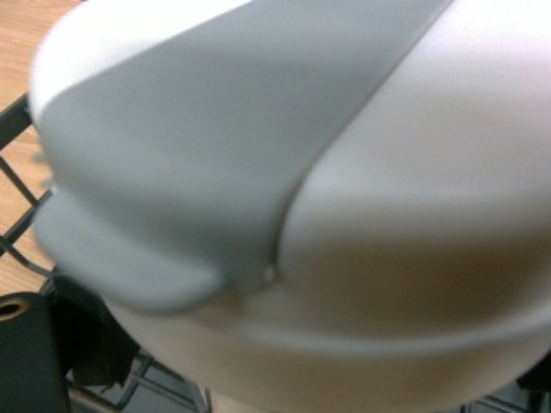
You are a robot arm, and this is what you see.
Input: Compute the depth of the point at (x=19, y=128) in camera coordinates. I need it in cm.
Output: 12.7 cm
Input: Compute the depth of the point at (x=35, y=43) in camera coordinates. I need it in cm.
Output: 35.3 cm
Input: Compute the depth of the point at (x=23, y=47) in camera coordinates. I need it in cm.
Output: 35.0 cm
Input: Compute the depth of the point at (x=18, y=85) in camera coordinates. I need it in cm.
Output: 31.3 cm
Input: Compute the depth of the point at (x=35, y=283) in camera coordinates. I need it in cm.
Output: 20.2 cm
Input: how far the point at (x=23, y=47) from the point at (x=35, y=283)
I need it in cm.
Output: 26.8 cm
